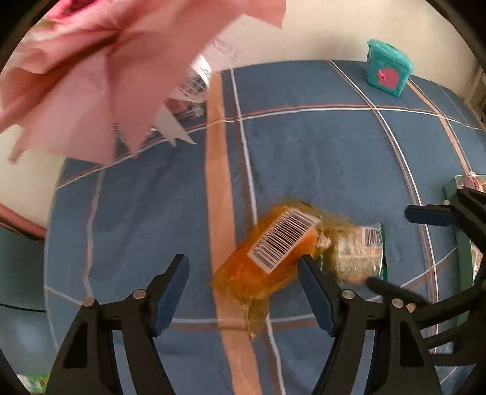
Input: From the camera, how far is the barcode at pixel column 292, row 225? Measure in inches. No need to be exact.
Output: 5 inches
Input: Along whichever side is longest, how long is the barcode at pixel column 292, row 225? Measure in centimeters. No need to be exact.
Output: 5 centimeters
